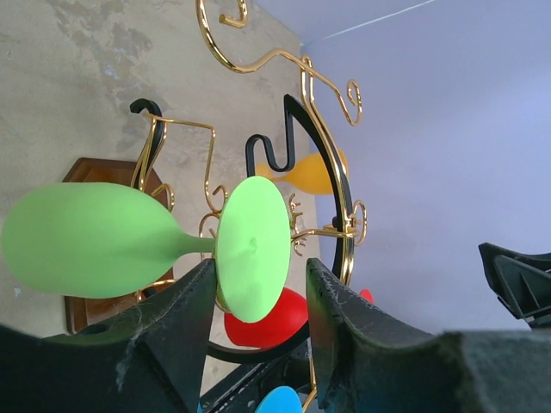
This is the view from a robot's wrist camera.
[request] Order the surface at (x=298, y=41) and the surface at (x=529, y=84) by distance to the camera: which is closest?
[reply] the surface at (x=529, y=84)
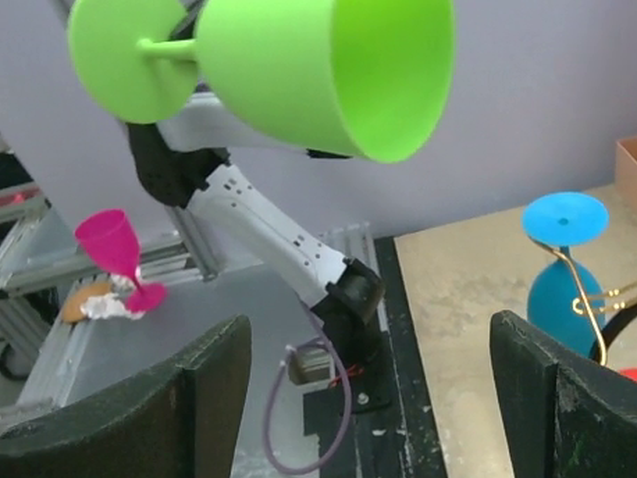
[request] Order the surface at (x=330, y=74) and the surface at (x=518, y=382) by distance to the camera: which is closest?
[reply] the surface at (x=518, y=382)
